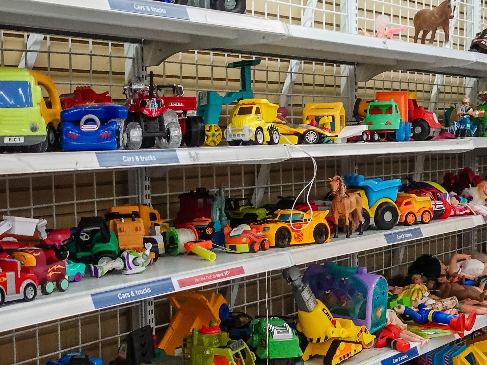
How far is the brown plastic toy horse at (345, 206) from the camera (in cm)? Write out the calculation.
Edges: (329, 180), (365, 221)
Actual span ≈ 21.0 cm
Span in the image = √((365 − 329)² + (221 − 180)²) = 55 px
Focal length ≈ 910 px
Depth = focal length × actual span / span in the image = 910 × 21.0 / 55 = 347.5 cm
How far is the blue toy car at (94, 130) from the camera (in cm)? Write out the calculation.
Edges: (60, 115), (127, 115)
Actual span ≈ 17.6 cm
Span in the image = 127 − 60 = 67 px
Depth = focal length × actual span / span in the image = 910 × 17.6 / 67 = 239.0 cm
